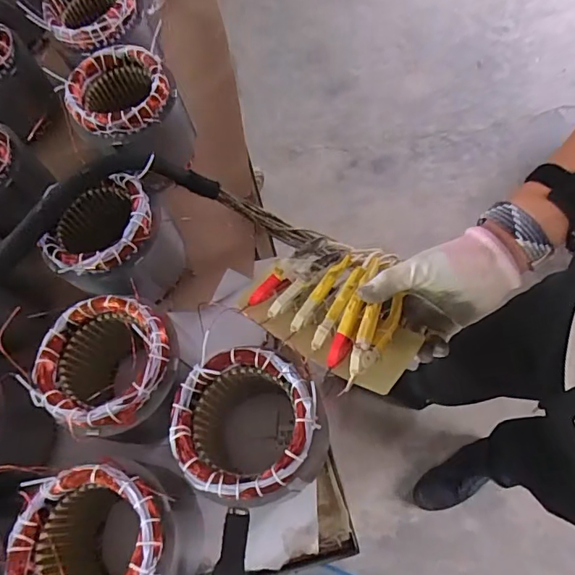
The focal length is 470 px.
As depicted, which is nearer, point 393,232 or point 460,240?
point 460,240

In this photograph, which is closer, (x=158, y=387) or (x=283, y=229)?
(x=158, y=387)

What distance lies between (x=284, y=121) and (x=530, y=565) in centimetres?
170.4

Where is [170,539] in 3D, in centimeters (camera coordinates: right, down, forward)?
(-11.2, 24.1, 45.1)

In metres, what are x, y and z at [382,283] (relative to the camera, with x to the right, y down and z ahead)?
(0.084, -0.004, 0.422)

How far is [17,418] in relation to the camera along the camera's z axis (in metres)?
0.56

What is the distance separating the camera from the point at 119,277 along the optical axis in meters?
0.59

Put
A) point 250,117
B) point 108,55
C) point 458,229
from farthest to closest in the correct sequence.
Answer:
1. point 250,117
2. point 458,229
3. point 108,55

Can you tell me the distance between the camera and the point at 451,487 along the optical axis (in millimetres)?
1287

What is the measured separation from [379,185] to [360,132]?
27.7 centimetres

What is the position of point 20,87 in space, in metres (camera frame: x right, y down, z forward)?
(-0.443, -0.333, 0.785)

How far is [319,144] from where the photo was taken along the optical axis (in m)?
1.93

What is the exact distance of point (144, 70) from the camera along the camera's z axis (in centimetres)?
70.2

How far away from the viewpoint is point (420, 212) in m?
1.76

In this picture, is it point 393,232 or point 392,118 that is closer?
point 393,232

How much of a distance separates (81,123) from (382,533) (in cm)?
120.8

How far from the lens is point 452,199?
1746mm

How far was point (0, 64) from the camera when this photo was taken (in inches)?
29.16

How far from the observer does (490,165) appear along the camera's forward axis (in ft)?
5.80

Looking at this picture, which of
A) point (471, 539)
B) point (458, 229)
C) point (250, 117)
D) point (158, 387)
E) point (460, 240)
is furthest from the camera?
point (250, 117)

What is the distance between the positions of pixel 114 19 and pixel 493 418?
4.195 feet

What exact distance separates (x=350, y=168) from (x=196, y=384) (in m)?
1.54

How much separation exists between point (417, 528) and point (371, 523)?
0.410ft
